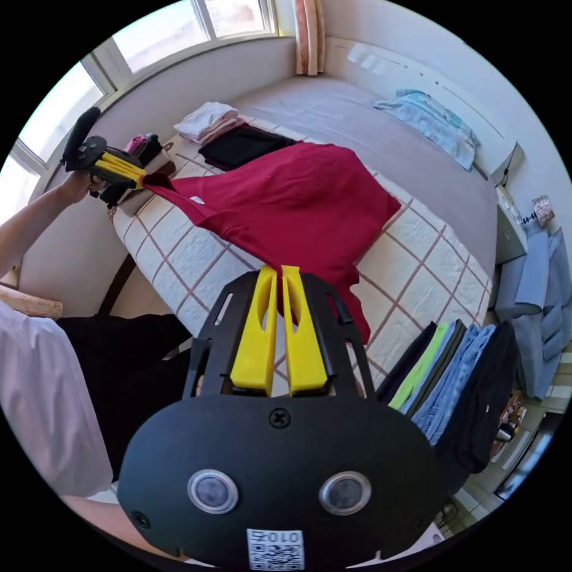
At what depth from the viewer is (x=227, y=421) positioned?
1.64 inches

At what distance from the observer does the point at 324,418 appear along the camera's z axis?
0.043 meters

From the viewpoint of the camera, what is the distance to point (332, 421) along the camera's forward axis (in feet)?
0.139

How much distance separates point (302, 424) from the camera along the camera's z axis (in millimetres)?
42

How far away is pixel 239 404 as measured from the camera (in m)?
0.046

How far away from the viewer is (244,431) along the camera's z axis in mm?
40

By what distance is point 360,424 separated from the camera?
0.041m

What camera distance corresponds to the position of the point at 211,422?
4.1 cm

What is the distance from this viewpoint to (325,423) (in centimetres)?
4.2
